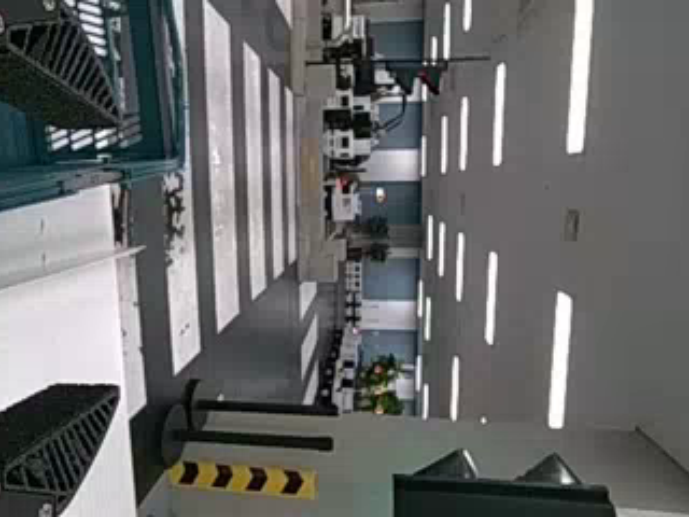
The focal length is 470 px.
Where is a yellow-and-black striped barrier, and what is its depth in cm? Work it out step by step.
Position in the image: (287, 483)
Edge pixels: (170, 473), (314, 486)
Apparent span = √((314 - 170)² + (486 - 473)²) = 145 px
Real span ≈ 77.3 cm
Distance from the camera = focal length × real span / apparent span = 470 × 77.3 / 145 = 250.6 cm
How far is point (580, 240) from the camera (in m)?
3.612
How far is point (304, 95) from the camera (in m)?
6.378
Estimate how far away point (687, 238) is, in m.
2.396
